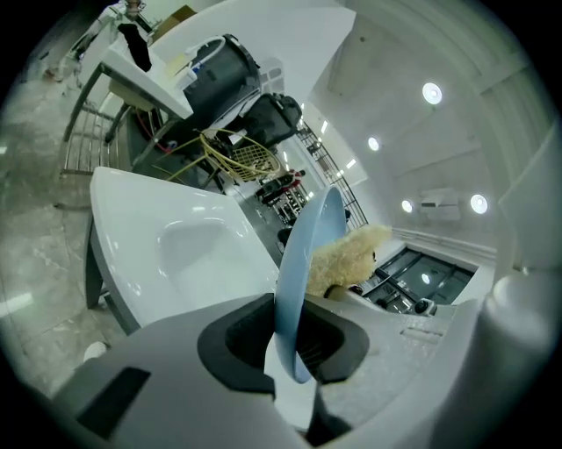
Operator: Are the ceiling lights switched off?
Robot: No, the ceiling lights are on.
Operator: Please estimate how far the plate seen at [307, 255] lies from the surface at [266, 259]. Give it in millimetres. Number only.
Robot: 371
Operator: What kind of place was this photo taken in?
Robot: It was taken indoors, in a brightly lit room with a shiny tiled floor and round ceiling lights.
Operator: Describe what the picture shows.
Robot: A gripper with black fingers holds a light blue, plate-like object beside something fluffy and pale yellow, with a white basin-like surface and a cluttered room behind.
